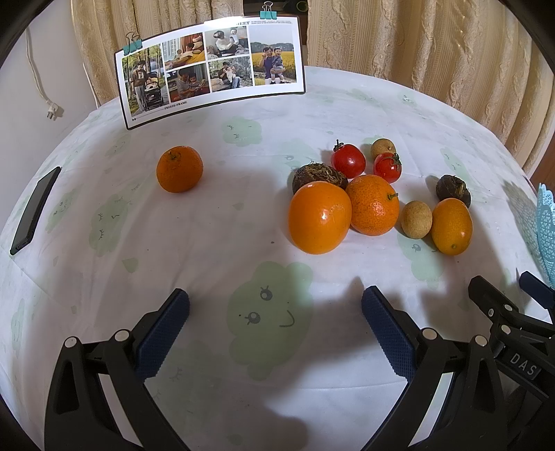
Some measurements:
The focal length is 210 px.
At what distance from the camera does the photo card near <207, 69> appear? 23.8cm.
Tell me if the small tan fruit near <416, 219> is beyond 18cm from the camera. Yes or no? No.
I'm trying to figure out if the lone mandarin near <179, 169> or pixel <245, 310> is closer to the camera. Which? Pixel <245, 310>.
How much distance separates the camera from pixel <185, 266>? 12.4cm.
